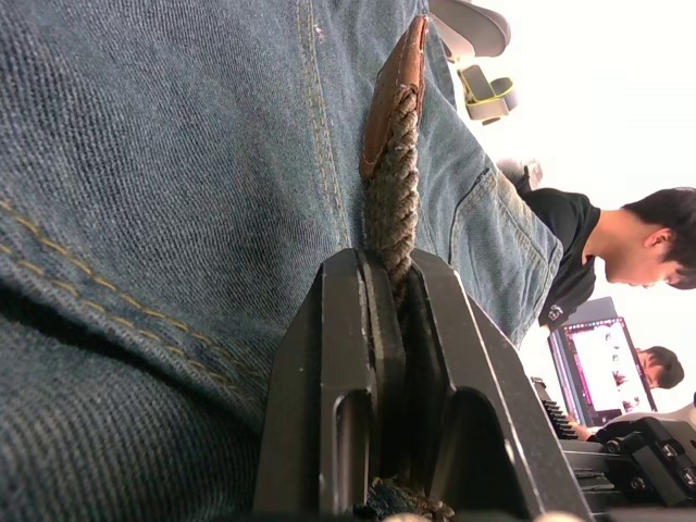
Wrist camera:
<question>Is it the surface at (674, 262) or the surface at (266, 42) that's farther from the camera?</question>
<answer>The surface at (674, 262).</answer>
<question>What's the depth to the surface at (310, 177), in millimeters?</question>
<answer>136 mm.</answer>
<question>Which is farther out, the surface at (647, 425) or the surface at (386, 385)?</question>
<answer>The surface at (647, 425).</answer>
